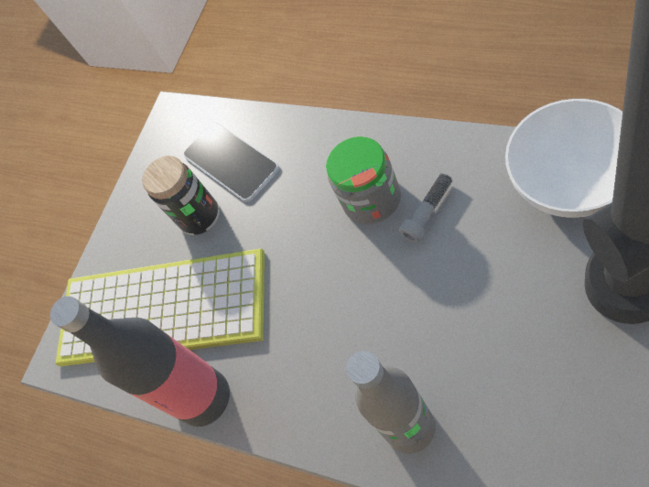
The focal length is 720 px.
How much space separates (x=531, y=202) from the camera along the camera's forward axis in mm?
862

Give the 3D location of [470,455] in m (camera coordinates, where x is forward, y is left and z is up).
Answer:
(0.803, -0.162, -0.236)

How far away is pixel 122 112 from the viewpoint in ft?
6.98

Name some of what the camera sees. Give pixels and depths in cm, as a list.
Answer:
- phone (231, 161): 108.0 cm
- jar (180, 195): 96.0 cm
- keyboard (178, 301): 98.6 cm
- bottle (391, 403): 68.5 cm

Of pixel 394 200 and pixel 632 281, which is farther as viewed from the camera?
pixel 394 200

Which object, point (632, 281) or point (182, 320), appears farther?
point (182, 320)

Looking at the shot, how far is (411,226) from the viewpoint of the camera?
91.9 cm

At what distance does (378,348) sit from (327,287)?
0.11 meters

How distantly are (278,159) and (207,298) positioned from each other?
23.5 cm

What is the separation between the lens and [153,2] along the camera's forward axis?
2010mm

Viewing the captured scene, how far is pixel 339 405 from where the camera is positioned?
2.861 ft

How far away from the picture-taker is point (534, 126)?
922 millimetres

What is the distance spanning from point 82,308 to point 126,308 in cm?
33.5

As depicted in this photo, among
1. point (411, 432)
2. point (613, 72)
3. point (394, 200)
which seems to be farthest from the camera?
point (613, 72)

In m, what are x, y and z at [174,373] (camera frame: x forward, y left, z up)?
(0.790, 0.164, -0.142)

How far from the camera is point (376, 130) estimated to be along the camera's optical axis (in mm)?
1041

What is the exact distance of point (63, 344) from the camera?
1.01 metres

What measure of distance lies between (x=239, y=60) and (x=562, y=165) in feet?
4.43
